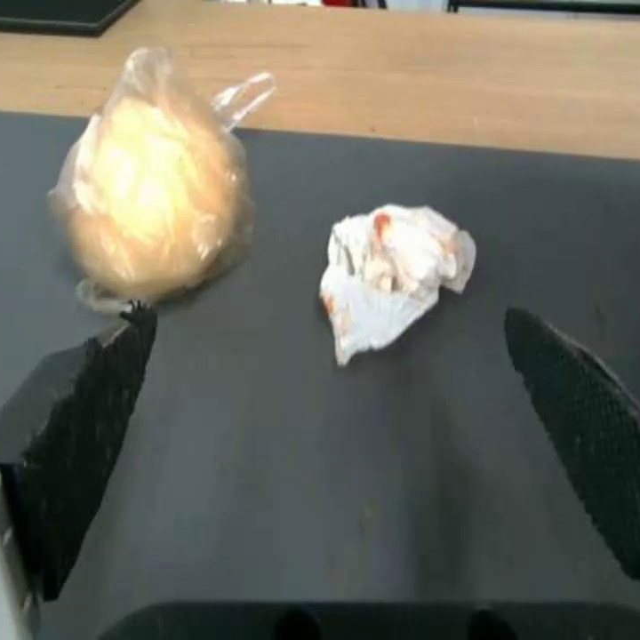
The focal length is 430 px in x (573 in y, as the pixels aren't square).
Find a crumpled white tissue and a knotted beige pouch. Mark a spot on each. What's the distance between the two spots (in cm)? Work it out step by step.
Crumpled white tissue: pixel (393, 276), depth: about 18.9 cm
Knotted beige pouch: pixel (155, 201), depth: about 17.7 cm
Offset in the image plane: about 10.3 cm
Depth offset = 18.9 - 17.7 = 1.2 cm
Total distance = sqrt(offset in the image plane^2 + depth offset^2) = sqrt(10.3^2 + 1.2^2) = 10.4 cm
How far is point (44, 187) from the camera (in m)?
0.263
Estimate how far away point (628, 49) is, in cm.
41.0
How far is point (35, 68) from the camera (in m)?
0.387
